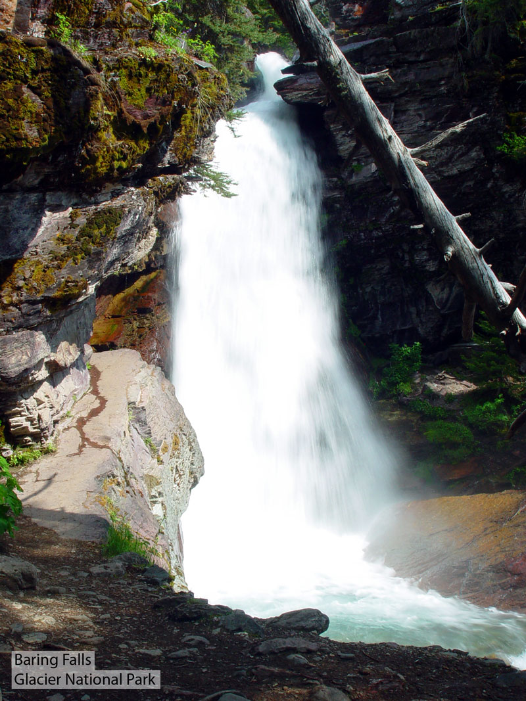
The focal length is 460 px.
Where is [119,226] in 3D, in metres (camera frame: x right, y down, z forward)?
(-2.22, -1.92, 7.08)

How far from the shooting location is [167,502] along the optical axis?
7.80 metres

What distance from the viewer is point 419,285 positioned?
15250 millimetres

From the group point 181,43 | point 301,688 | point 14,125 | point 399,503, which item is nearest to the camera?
point 301,688

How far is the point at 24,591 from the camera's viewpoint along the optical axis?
10.2ft

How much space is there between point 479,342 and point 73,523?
35.2 ft

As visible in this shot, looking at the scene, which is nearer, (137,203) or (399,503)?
(137,203)

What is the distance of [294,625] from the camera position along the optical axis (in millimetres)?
3275

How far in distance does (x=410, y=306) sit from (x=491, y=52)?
25.1ft

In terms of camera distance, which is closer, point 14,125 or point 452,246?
point 452,246

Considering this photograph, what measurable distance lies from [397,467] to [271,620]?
993 centimetres

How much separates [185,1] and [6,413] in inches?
595

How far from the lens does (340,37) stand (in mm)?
18156

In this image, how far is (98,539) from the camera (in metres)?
4.57

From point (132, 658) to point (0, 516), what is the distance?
5.28 feet

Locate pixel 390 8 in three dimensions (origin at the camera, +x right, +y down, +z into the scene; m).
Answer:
(4.12, -11.02, 14.74)

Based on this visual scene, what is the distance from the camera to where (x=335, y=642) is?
2.92m

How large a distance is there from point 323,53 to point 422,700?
4467 mm

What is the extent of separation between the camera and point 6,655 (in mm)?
2240

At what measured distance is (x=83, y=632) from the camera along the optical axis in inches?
105

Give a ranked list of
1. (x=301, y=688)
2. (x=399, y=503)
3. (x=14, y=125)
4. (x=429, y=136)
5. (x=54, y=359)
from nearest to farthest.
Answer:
(x=301, y=688) < (x=14, y=125) < (x=54, y=359) < (x=399, y=503) < (x=429, y=136)

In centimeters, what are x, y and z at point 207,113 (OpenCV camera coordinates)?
(-103, -439, 847)

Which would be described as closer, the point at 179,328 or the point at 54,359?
the point at 54,359
